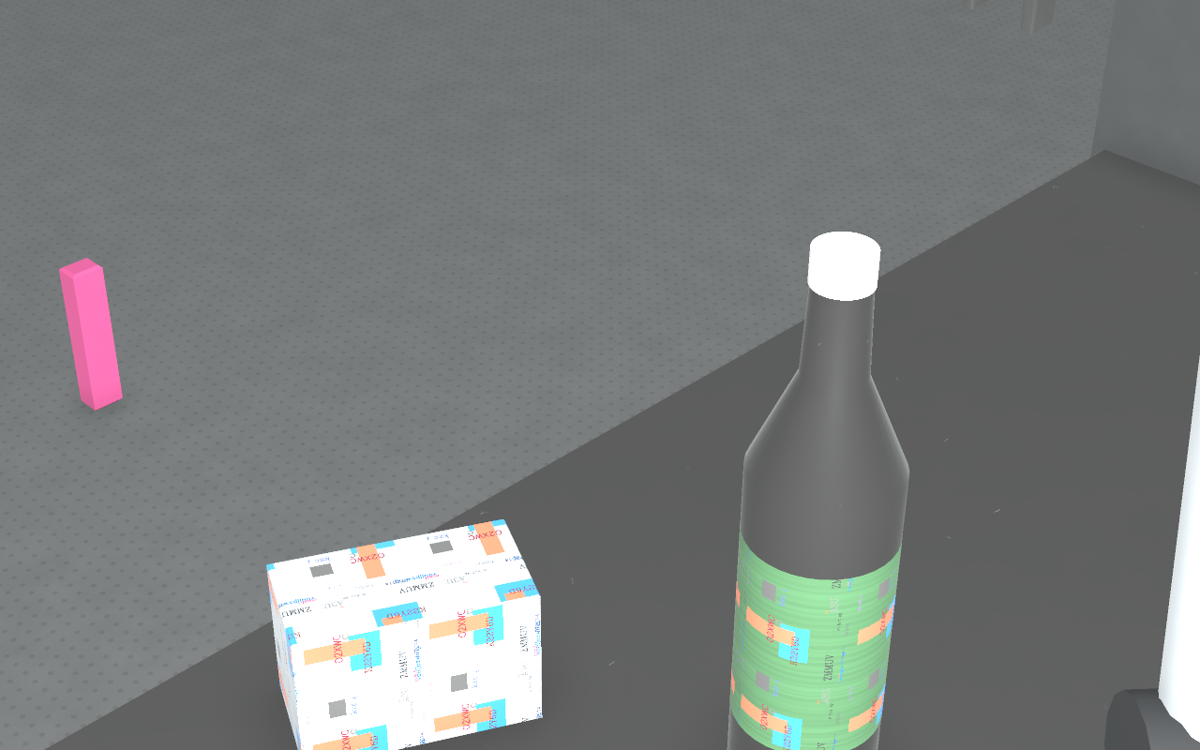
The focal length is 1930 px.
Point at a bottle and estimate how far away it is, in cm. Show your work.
Position in the image: (820, 531)
Endpoints: (743, 487), (905, 497)
Apparent span = sqrt((905 - 743)**2 + (497 - 487)**2) = 162 px
Real span ~ 7.4 cm
Depth = focal length * real span / apparent span = 1930 * 7.4 / 162 = 88.2 cm
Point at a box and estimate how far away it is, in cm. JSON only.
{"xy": [408, 639], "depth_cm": 95.7}
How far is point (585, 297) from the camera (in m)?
2.85
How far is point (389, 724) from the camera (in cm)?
98.3
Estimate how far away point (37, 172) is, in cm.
317.6
